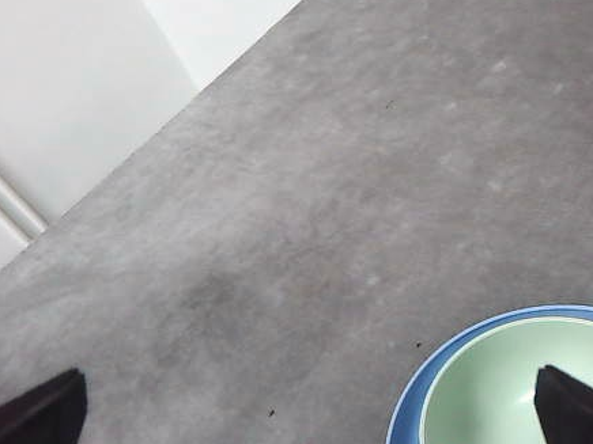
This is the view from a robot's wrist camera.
Is the spot at pixel 494,334 further away from the camera than the spot at pixel 153,118?
no
I want the one farther from the camera, the bowl at 490,439 or the spot at pixel 559,409.
bowl at 490,439
Which is closest to the camera between the spot at pixel 252,122 and the spot at pixel 404,231?
spot at pixel 404,231
How far off is the spot at pixel 371,329 from whoever took this picture? Report lengths in cm. Number only.
47.8
